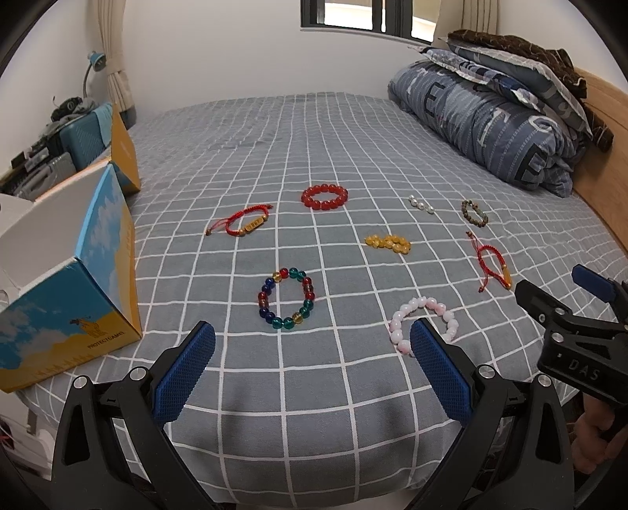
Q1. From the camera, how far is the bed at pixel x=314, y=130? Say it as you would aloud.
A1. Seventy-four centimetres.

Q2. What distance separates the small pearls at pixel x=421, y=204 from the camera? Say it as you would aloud.
A2. Thirty-six centimetres.

Q3. How far into the scene is the point at x=249, y=162, counting from the camera? Say it as you would aloud.
A3. Fifty-two centimetres.

Q4. I'd like the distance from the camera to the yellow beads at pixel x=389, y=244. Say it as you would aloud.
A4. Twenty-nine centimetres.

